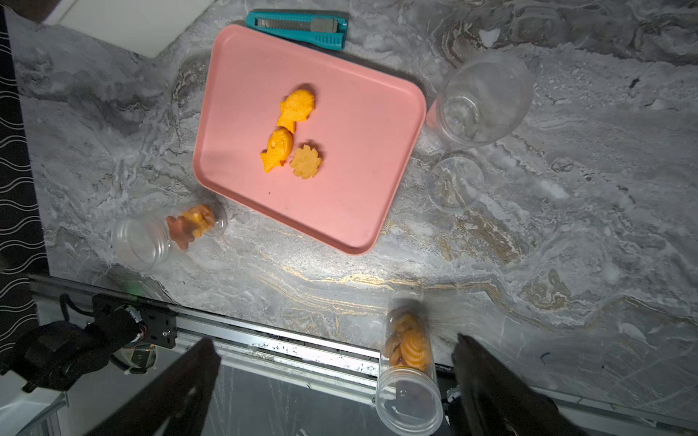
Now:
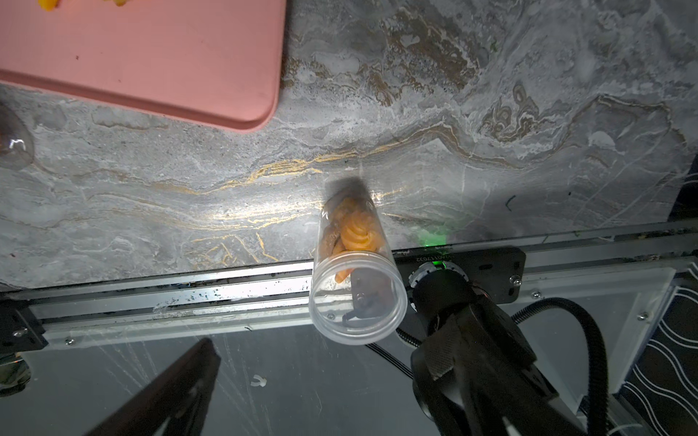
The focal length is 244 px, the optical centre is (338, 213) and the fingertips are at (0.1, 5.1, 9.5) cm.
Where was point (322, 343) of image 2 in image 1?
[362, 422]
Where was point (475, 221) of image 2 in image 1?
[511, 362]
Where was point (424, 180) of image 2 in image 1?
[470, 318]
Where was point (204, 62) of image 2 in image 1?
[336, 210]
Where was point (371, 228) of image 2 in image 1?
[423, 347]
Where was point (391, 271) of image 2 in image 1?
[434, 391]
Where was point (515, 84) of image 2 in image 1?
[550, 271]
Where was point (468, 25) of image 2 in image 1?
[514, 227]
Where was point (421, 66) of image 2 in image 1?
[477, 243]
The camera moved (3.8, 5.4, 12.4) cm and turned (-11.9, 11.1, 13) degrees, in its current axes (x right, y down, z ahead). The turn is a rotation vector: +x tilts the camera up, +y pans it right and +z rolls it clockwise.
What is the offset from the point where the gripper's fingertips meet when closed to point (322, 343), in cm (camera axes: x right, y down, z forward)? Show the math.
Same point in image 1: (362, 422)
Lens distortion: small, but non-square pixels can throw off triangulation
Estimated depth ≈ 32.9 cm
Right of the camera ≈ -2.1 cm
Down from the camera ≈ 16.3 cm
Offset = (right, down, depth) - fingertips = (-2.1, 16.3, 32.9) - (0.1, 5.1, 9.5) = (-2.2, 11.2, 23.4) cm
Between the fingers? no
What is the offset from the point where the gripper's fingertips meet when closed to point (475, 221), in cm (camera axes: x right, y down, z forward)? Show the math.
Same point in image 1: (511, 362)
Lens distortion: small, but non-square pixels can throw off triangulation
Estimated depth ≈ 26.7 cm
Right of the camera = (x - centre x) * depth / focal length = (475 - 338) * 26.7 / 244 = 15.0 cm
Down from the camera = (y - centre y) * depth / focal length = (221 - 213) * 26.7 / 244 = 0.9 cm
Offset = (right, down, depth) - fingertips = (15.0, 0.9, 26.7) - (0.1, 5.1, 9.5) = (14.9, -4.2, 17.2) cm
Between the fingers? no
